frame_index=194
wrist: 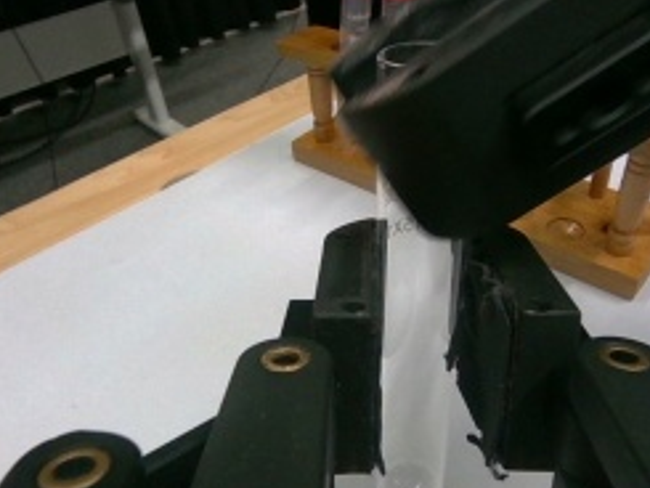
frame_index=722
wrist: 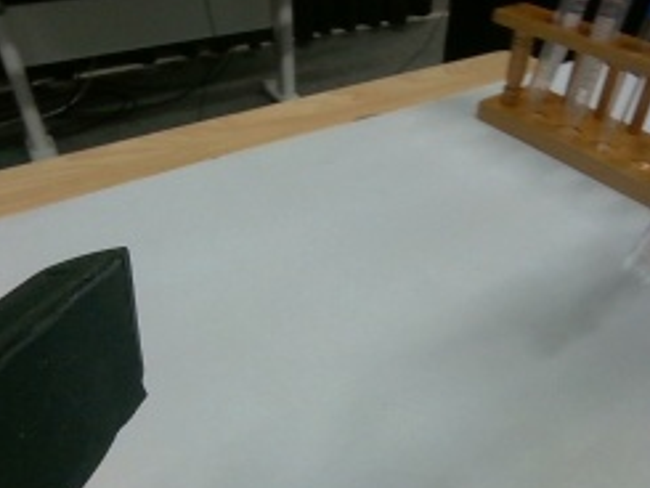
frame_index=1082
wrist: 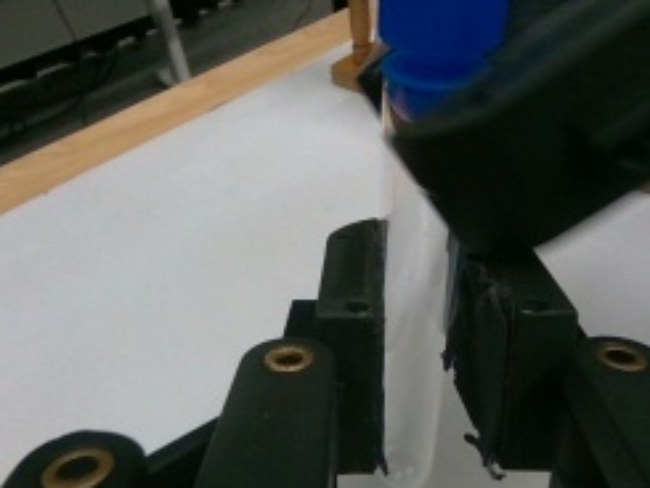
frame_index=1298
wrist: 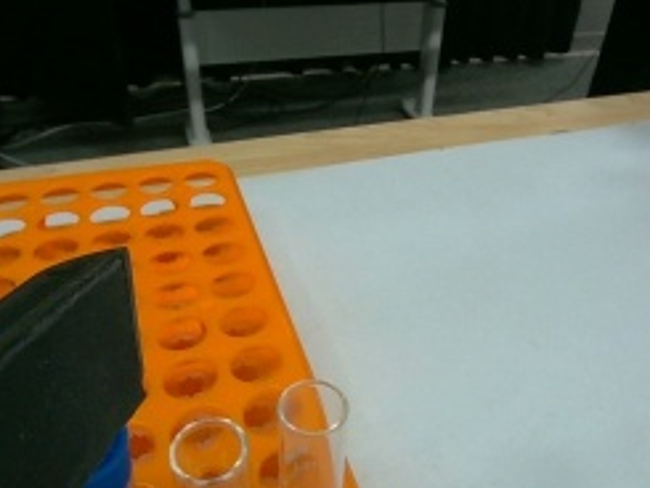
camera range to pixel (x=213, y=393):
7.5 inches
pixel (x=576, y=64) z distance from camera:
100.6 inches
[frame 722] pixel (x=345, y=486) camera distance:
8.4 inches
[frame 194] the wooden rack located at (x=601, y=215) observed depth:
12.1 inches
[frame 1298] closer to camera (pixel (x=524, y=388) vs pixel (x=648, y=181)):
pixel (x=524, y=388)
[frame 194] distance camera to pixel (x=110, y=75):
83.9 inches
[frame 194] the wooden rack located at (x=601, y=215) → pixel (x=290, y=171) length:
7.9 inches
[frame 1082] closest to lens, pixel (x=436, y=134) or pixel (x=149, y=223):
pixel (x=436, y=134)
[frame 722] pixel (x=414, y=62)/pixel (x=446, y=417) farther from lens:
pixel (x=414, y=62)
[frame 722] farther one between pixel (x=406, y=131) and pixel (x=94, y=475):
pixel (x=406, y=131)
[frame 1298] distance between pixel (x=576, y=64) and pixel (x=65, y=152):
84.6 inches
